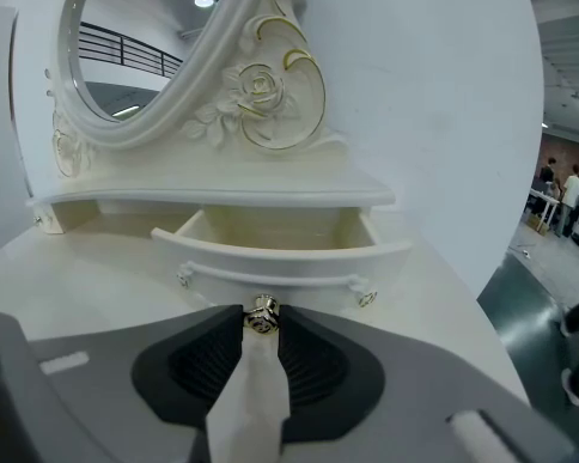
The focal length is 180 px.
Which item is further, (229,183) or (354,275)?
(229,183)

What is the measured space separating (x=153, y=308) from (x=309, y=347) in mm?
152

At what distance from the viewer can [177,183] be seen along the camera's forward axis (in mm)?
168

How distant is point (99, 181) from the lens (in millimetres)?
220

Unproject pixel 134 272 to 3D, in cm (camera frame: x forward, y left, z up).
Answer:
(17.4, 19.0, -5.4)

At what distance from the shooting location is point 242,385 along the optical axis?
99 millimetres

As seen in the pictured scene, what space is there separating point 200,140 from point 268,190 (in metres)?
0.19

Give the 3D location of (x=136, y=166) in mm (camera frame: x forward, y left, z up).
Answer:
(255, 283, 121)

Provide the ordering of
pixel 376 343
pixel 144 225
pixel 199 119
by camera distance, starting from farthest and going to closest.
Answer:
pixel 144 225, pixel 199 119, pixel 376 343

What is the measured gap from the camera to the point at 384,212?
0.962ft

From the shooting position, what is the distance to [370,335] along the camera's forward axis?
0.08m

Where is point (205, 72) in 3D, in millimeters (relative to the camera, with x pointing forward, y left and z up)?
(178, 108, 218)

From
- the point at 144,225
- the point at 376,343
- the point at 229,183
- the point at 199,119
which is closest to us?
the point at 376,343

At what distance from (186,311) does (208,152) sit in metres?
0.23

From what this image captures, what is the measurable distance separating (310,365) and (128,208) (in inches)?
16.72

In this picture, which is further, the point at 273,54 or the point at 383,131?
the point at 383,131

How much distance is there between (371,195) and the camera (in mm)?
140

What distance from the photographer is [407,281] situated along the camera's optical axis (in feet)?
0.60

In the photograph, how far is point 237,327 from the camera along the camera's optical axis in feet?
0.32

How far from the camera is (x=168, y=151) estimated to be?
24.3 centimetres

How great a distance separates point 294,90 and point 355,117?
92 millimetres

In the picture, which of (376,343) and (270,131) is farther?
(270,131)

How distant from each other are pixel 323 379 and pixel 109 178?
1.370 feet
